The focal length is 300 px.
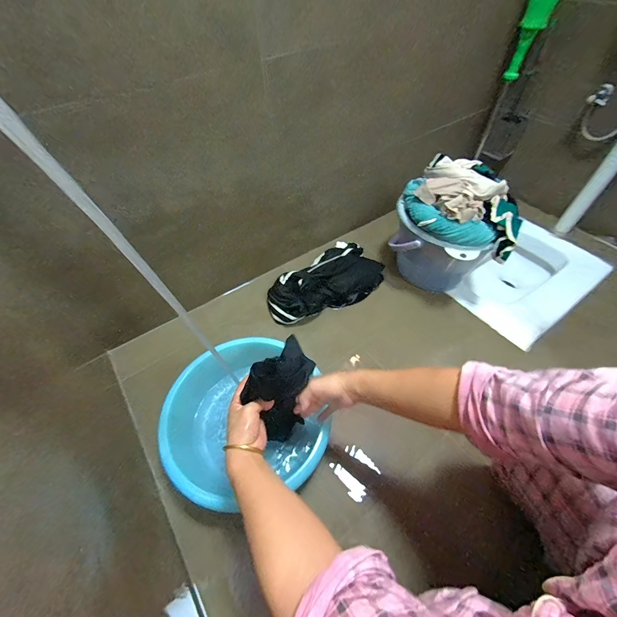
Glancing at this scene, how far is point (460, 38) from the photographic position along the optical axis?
0.879 meters

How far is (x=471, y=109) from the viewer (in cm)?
108.5

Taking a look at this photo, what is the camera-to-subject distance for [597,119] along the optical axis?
904 millimetres

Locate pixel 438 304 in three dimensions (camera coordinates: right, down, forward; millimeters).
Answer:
(418, -13, 977)

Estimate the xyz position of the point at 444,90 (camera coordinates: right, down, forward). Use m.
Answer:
(0.470, -0.751, 1.044)

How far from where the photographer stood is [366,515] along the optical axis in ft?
2.129

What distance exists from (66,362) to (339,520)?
705 millimetres

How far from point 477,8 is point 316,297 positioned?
0.858 meters

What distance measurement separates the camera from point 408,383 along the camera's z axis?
0.437 meters

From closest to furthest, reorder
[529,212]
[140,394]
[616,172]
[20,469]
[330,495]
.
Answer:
[20,469], [330,495], [140,394], [616,172], [529,212]

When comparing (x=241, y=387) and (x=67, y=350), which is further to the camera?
(x=67, y=350)

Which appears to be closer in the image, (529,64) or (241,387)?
(241,387)

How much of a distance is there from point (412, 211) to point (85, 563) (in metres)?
0.932

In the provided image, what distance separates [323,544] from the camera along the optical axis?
322mm

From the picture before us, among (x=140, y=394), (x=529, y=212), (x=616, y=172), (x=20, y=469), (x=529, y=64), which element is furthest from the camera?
(x=529, y=212)

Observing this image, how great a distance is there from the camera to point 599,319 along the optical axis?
37.18 inches

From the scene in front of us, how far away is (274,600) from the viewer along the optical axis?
278mm

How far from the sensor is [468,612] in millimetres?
274

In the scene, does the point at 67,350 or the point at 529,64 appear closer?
the point at 67,350

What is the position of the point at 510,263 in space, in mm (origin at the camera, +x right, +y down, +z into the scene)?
(788, -174, 1179)

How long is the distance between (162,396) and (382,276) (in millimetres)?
738

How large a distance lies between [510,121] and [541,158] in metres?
0.175

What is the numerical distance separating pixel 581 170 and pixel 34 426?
5.480 ft
